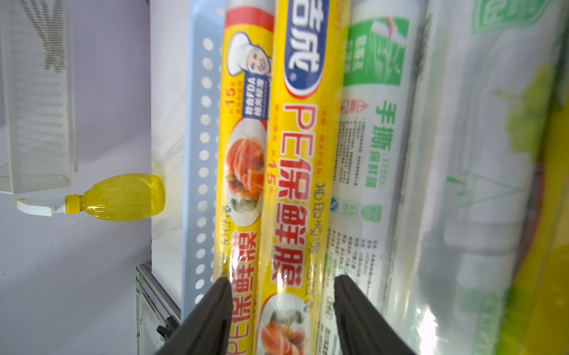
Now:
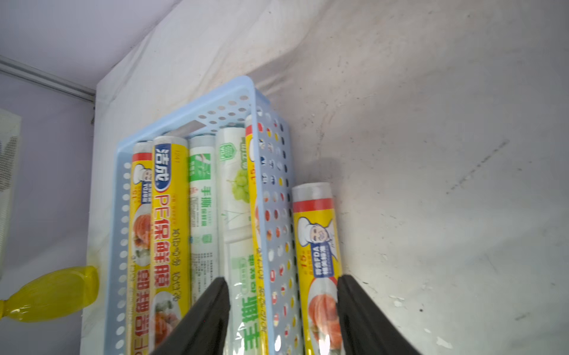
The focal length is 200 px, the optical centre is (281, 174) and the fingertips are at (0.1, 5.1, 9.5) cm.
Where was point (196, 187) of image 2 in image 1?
[362, 100]
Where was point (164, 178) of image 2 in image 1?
[310, 66]
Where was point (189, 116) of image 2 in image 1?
out of view
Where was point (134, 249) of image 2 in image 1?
[228, 196]
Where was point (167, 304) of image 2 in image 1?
[296, 315]
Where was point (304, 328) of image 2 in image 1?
out of view
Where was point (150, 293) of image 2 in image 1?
[259, 277]
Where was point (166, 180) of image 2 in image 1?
[313, 71]
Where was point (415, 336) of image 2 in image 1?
out of view
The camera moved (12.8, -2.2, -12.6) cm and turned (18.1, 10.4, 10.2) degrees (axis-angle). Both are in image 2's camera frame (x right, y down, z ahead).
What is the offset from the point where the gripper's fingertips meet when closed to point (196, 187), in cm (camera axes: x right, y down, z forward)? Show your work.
Match in image 1: (362, 100)
Lens distortion: small
Without the rotation = (362, 100) rotated by (-18.1, -10.4, -10.2) degrees = (311, 160)
Shift in x = 311 − 196 = 115 px
Pixels from centre = 311 − 281 = 30 px
Depth = (focal length × move right − pixels from centre × move ahead) / shift = (200 × 12.8 − 30 × (-12.6)) / 115 = (2560 − (-378)) / 115 = 2938 / 115 = 25.5 cm
Right of the camera = (x − centre x) × depth / focal length = (196 − 281) × 25.5 / 200 = -10.8 cm
Down from the camera = (y − centre y) × depth / focal length = (187 − 174) × 25.5 / 200 = 1.7 cm
From the fingertips = (right, down, depth) − fingertips = (-10.8, 1.7, 25.5) − (0.1, 5.1, 9.5) = (-10.9, -3.4, 16.0) cm
Is that point where the fingertips would close? no
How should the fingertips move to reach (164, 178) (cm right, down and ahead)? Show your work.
Match in image 1: (310, 66)
Lens distortion: small
Without the rotation = (310, 66) rotated by (-18.1, -10.4, -10.2) degrees = (260, 138)
Shift in x = 260 − 164 = 96 px
Pixels from centre = 260 − 281 = -21 px
Depth = (focal length × move right − pixels from centre × move ahead) / shift = (200 × 12.8 − (-21) × (-12.6)) / 96 = (2560 − 264.6) / 96 = 2295.4 / 96 = 23.9 cm
Right of the camera = (x − centre x) × depth / focal length = (164 − 281) × 23.9 / 200 = -14.0 cm
Down from the camera = (y − centre y) × depth / focal length = (178 − 174) × 23.9 / 200 = 0.5 cm
From the fingertips = (right, down, depth) − fingertips = (-14.0, 0.5, 23.9) − (0.1, 5.1, 9.5) = (-14.1, -4.6, 14.4) cm
Is that point where the fingertips would close? no
